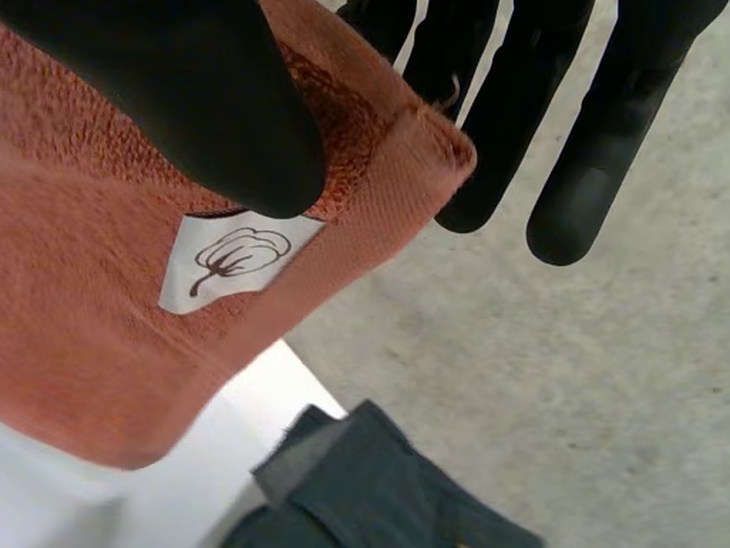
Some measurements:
### What depth would a depth sensor at the camera report for the point at (586, 450)?
[a] 376 millimeters
[b] 700 millimeters
[b] 700 millimeters

### Guess how far the point at (310, 446) is from the lens.
[a] 179 millimeters
[b] 392 millimeters
[b] 392 millimeters

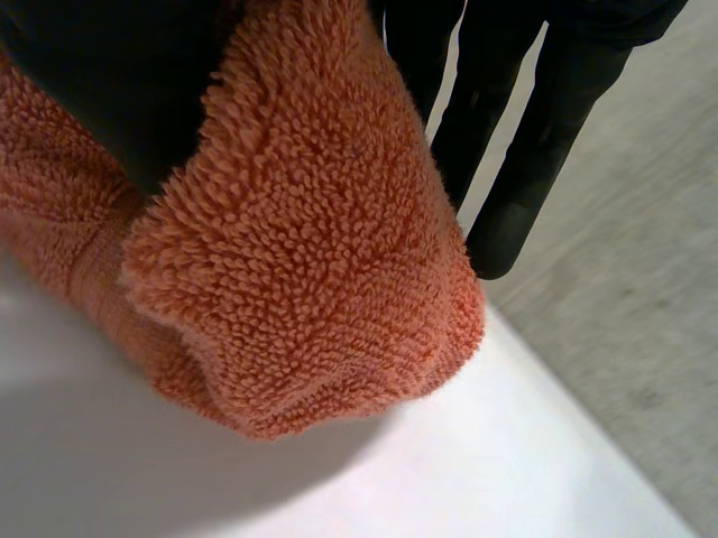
### What depth would a depth sensor at the camera report for the point at (567, 265)?
[a] 218 millimeters
[b] 626 millimeters
[c] 441 millimeters
[d] 310 millimeters
[b] 626 millimeters

### Guess how far the point at (688, 316) is from the lens.
[a] 254 millimeters
[b] 118 millimeters
[c] 549 millimeters
[d] 55 millimeters
[c] 549 millimeters

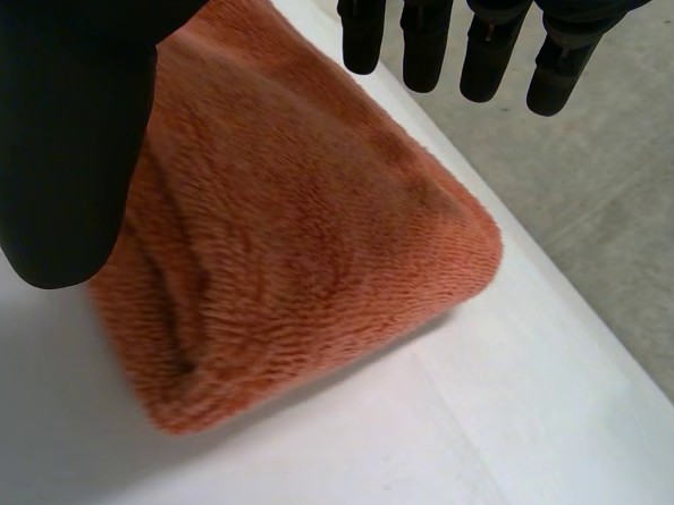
### What depth would a depth sensor at the camera report for the point at (523, 285)?
[a] 649 millimeters
[b] 427 millimeters
[b] 427 millimeters

### Guess how far the point at (601, 383) is from the lens.
[a] 766 millimeters
[b] 1515 millimeters
[c] 196 millimeters
[d] 387 millimeters
[d] 387 millimeters

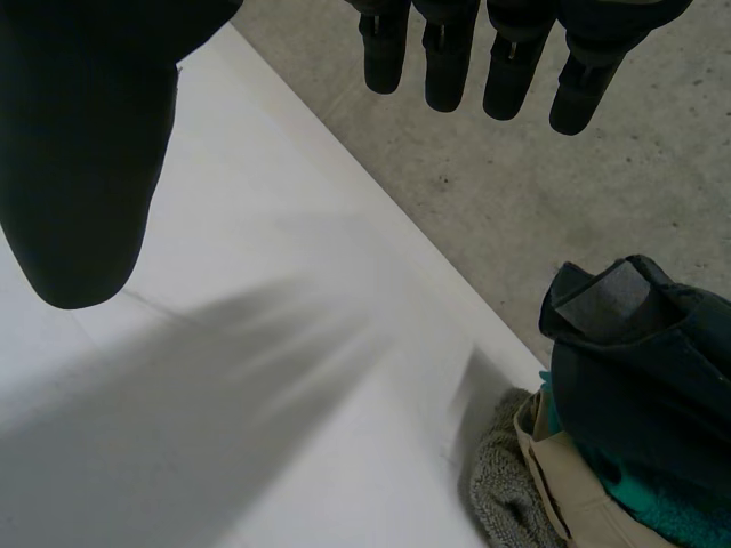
### What depth would a depth sensor at the camera report for the point at (225, 360)?
[a] 227 millimeters
[b] 454 millimeters
[c] 906 millimeters
[a] 227 millimeters

### Guess how far the point at (289, 384) is from the lens.
[a] 1057 millimeters
[b] 247 millimeters
[c] 511 millimeters
[d] 120 millimeters
[b] 247 millimeters

